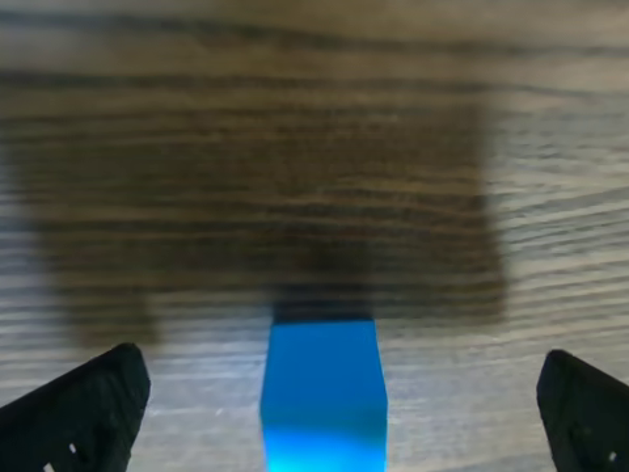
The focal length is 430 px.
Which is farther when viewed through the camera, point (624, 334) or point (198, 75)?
point (624, 334)

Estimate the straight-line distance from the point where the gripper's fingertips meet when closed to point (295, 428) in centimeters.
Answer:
1.8

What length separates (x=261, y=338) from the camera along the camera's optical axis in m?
0.108

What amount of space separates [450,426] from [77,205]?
11.5 centimetres

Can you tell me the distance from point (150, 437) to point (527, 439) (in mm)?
69

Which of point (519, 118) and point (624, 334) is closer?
point (519, 118)

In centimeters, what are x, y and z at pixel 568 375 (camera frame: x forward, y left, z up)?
(8.3, -5.1, -2.8)

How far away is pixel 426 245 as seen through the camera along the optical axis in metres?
0.097

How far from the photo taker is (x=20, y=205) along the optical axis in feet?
0.300

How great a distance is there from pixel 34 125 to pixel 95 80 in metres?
0.015

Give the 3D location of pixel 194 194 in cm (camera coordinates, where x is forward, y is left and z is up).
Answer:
(9.0, 2.5, 0.9)

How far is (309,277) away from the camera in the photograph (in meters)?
0.100

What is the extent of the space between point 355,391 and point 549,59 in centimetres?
7.5

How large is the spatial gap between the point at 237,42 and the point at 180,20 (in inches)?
0.40

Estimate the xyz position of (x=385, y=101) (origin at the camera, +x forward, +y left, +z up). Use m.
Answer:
(0.082, -0.014, 0.026)

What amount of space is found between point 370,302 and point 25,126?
8.0cm

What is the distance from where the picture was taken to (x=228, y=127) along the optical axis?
0.276ft

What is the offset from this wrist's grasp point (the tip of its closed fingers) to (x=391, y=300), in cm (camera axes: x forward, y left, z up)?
(0.4, -1.2, 1.6)

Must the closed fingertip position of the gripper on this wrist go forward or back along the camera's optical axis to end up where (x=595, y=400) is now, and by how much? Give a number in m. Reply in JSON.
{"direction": "back", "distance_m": 0.024}

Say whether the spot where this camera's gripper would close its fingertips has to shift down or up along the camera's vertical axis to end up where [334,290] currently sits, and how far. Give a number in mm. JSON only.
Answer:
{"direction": "up", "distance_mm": 19}

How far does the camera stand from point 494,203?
0.302 feet

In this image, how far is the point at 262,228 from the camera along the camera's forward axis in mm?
94

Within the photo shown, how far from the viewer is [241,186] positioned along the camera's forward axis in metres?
0.090

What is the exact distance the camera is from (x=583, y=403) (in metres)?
0.078
